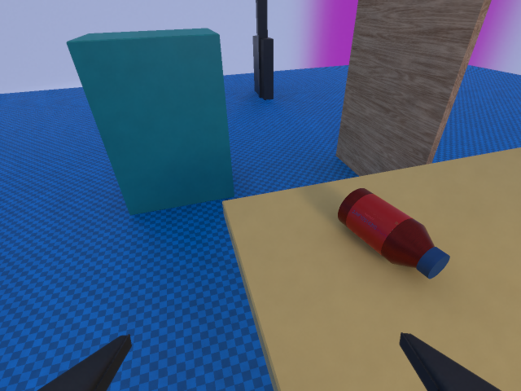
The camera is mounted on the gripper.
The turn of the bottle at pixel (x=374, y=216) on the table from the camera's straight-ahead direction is 28°.
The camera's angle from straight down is 55°.
